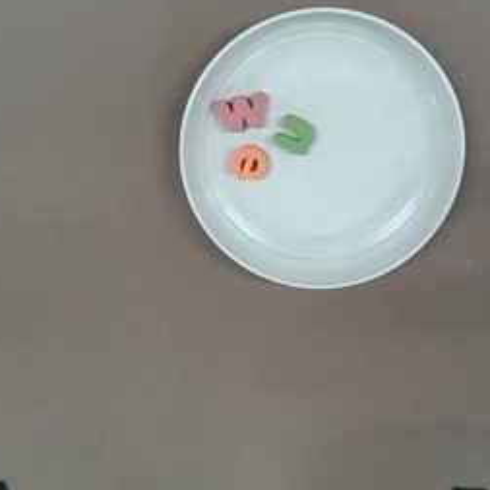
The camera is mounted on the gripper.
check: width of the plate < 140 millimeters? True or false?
False.
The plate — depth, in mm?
Around 551 millimeters.
